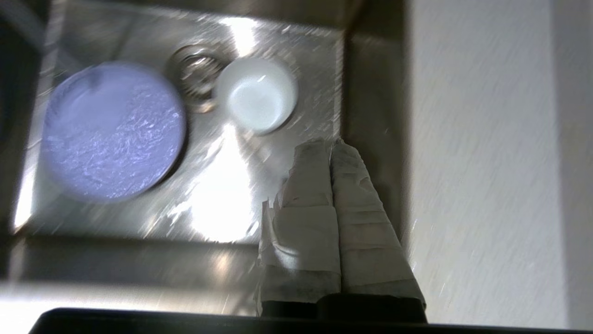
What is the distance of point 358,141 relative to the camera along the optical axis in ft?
1.415

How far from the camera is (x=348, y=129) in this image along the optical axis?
0.478 m

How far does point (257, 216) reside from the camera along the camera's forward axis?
47.1 centimetres

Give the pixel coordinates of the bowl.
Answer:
(255, 95)

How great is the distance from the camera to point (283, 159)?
49.3 cm

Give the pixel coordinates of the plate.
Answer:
(114, 132)

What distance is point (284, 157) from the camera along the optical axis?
49.3 centimetres
